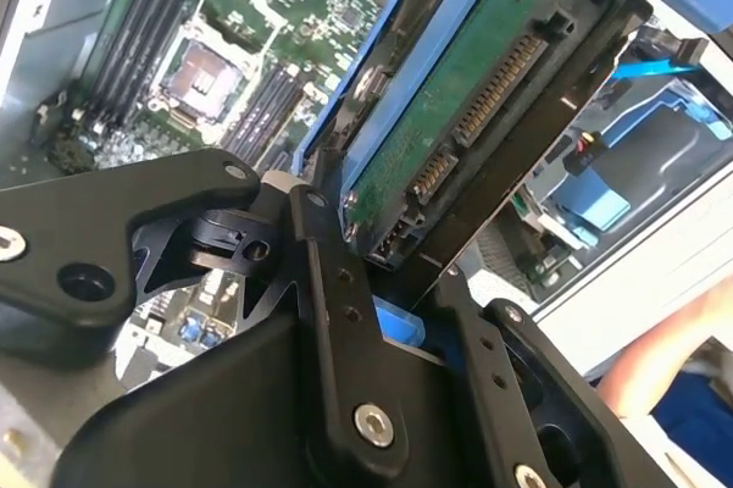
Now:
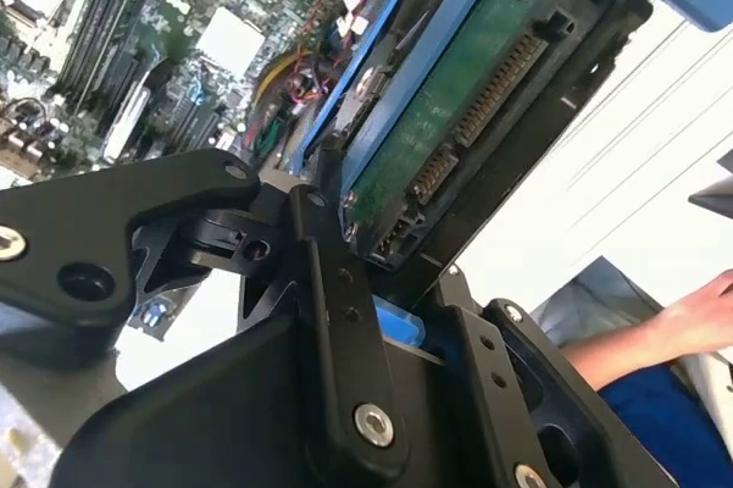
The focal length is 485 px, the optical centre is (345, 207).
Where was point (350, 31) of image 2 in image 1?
hidden
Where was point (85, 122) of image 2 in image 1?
hidden
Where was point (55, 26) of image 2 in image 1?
[214, 123]
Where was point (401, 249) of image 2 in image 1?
moved
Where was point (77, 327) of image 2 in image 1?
on the gripper
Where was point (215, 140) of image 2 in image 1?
hidden
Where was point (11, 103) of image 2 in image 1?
hidden
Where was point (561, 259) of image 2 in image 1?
[645, 311]
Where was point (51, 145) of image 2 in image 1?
hidden
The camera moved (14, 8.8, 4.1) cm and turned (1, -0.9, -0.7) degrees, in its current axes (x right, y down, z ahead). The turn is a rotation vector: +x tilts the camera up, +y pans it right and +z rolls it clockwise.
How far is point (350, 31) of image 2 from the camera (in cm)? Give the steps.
In image 1: hidden, so can't triangulate
Depth: about 37.0 cm
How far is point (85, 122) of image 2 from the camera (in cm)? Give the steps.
In image 1: hidden, so can't triangulate
Depth: about 47.0 cm
